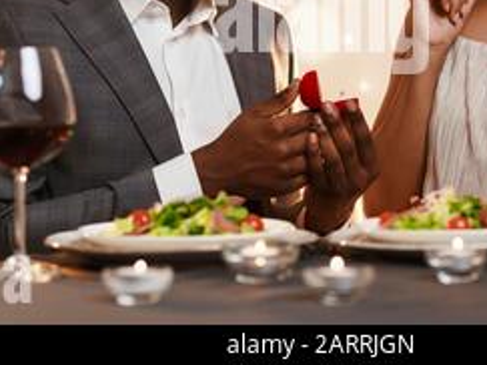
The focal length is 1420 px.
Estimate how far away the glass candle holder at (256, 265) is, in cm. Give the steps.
Edge pixels: (222, 256), (300, 256)
Real size ≈ 7.6 cm
Size in pixels = 300 - 222 = 78 px
Distance from the camera = focal length × real size / size in pixels = 1420 × 7.6 / 78 = 138.4 cm
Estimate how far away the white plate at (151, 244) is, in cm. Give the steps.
Edge pixels: (45, 240), (315, 235)
Real size ≈ 28.5 cm
Size in pixels = √((315 - 45)² + (240 - 235)²) = 270 px
Distance from the camera = focal length × real size / size in pixels = 1420 × 28.5 / 270 = 149.9 cm
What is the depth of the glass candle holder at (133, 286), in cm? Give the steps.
Edge pixels: (106, 290), (174, 272)
Real size ≈ 6.3 cm
Size in pixels = √((174 - 106)² + (290 - 272)²) = 70 px
Distance from the camera = focal length × real size / size in pixels = 1420 × 6.3 / 70 = 127.8 cm
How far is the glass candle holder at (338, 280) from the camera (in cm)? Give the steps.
Edge pixels: (301, 276), (375, 276)
Real size ≈ 6.6 cm
Size in pixels = 375 - 301 = 74 px
Distance from the camera = focal length × real size / size in pixels = 1420 × 6.6 / 74 = 126.6 cm
